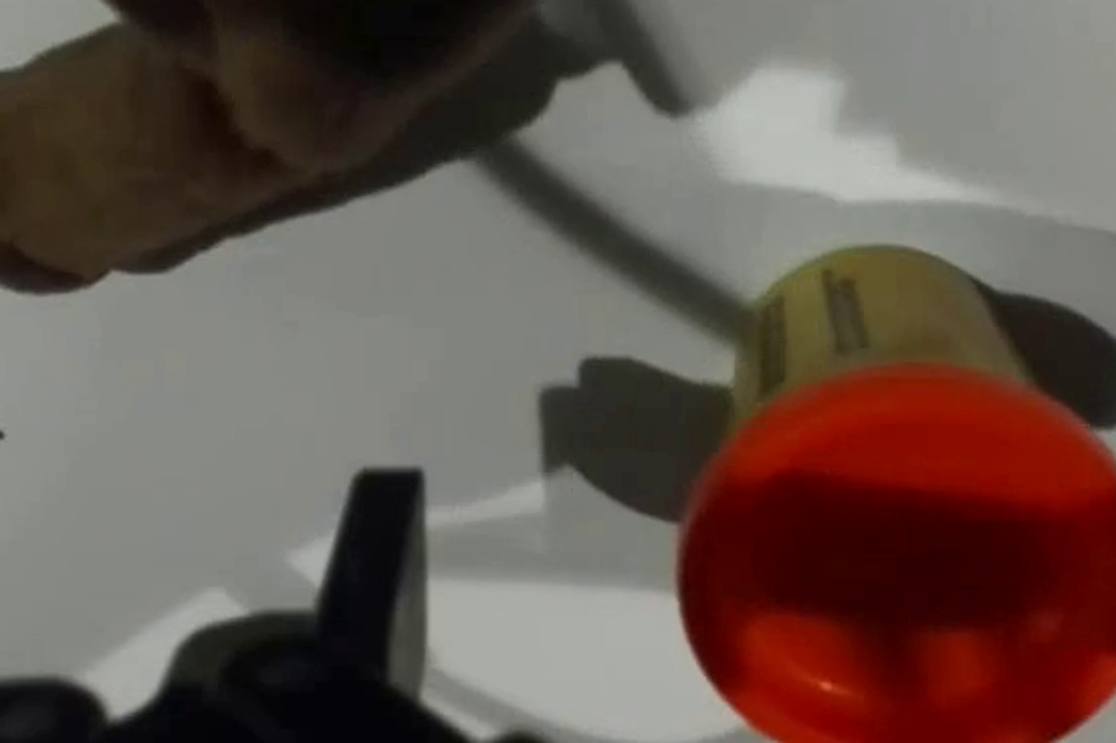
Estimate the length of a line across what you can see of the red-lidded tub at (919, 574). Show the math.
Physical span: about 5.1 cm
Edge pixels: (709, 679), (1057, 401)
Span in pixels = sqrt((1057 - 709)^2 + (679 - 401)^2) = 445 px
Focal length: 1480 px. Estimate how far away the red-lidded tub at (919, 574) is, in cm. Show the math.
Depth = focal length * physical span / span in pixels = 1480 * 5.1 / 445 = 17.0 cm
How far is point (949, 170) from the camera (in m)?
0.20
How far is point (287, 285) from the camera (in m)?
0.22
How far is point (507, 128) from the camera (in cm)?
20.3
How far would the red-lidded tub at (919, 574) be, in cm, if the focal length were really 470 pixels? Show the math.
Depth = focal length * physical span / span in pixels = 470 * 5.1 / 445 = 5.4 cm
